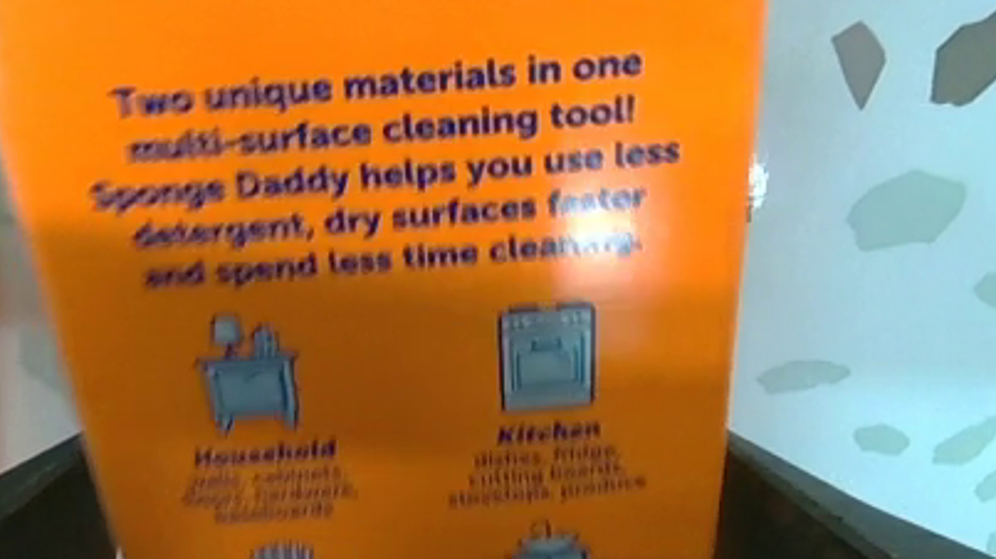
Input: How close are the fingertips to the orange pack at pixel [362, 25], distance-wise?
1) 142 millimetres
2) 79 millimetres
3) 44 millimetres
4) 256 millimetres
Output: 2
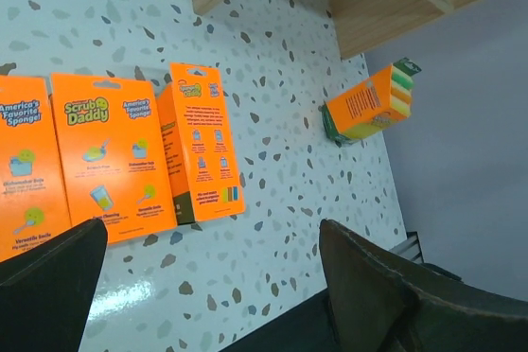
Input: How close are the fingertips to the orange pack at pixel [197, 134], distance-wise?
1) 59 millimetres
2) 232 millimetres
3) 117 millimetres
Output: 2
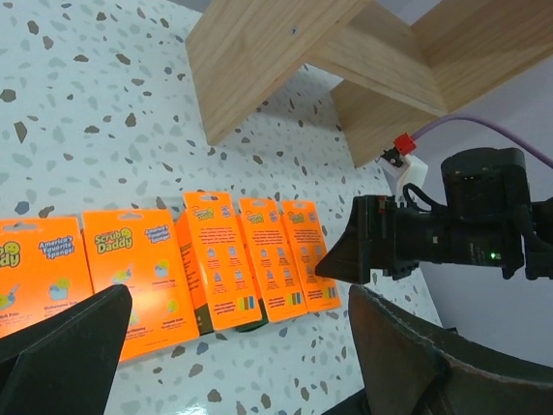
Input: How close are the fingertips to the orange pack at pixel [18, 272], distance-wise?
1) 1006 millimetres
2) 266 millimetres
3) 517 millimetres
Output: 2
